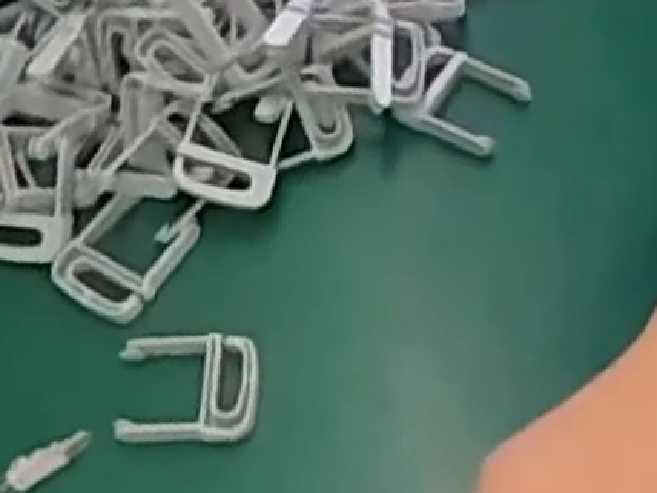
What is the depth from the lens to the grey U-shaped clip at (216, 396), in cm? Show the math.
Edge pixels: (113, 423), (256, 423)
Physical span across the view: about 5.1 cm
Apparent span = 256 - 113 = 143 px
Focal length: about 1220 px
Depth = focal length * physical span / apparent span = 1220 * 5.1 / 143 = 43.5 cm
